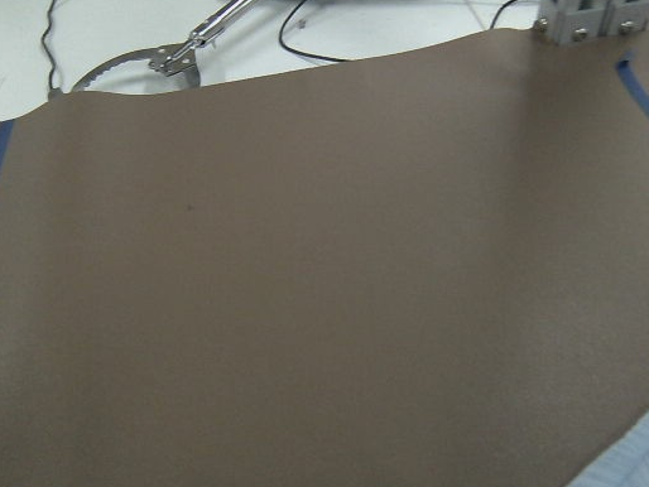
> Is the spot at (x=90, y=136) at less than 20cm from the camera? Reply YES or NO.
NO
> Can you tell if the spot at (x=524, y=394) is closer to the camera than the spot at (x=481, y=176)? Reply YES or NO.
YES
> How far is the spot at (x=599, y=430) from me, looking through this camera? Answer in cm. A rough figure will do.
23
> distance from the spot at (x=481, y=176) to the spot at (x=90, y=136)? Answer in cm. A rough figure will do.
24
> please estimate depth for the spot at (x=637, y=57)
Answer in cm. A rough figure will do.
39
> What is the distance between the camera and the spot at (x=140, y=409)? Answer in cm. A rough figure will do.
25
> Could you check if the spot at (x=125, y=25) is closer to the camera than 130cm? Reply YES or NO.
YES
